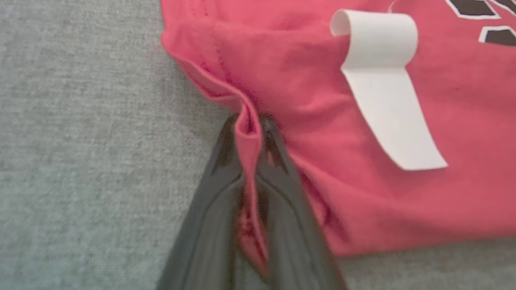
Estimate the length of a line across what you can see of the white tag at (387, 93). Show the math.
Physical size ≈ 4.9 cm
Endpoints: (370, 12), (404, 169)
Size in the image = √((404 − 370)² + (169 − 12)²) = 161 px
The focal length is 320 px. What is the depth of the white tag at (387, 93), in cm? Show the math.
Depth = focal length × physical size ÷ size in the image = 320 × 4.9 ÷ 161 = 9.7 cm
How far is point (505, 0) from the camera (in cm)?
17.1
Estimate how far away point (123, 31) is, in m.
0.110
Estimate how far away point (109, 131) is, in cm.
9.0
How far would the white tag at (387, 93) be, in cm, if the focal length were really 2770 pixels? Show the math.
Depth = focal length × physical size ÷ size in the image = 2770 × 4.9 ÷ 161 = 84.3 cm
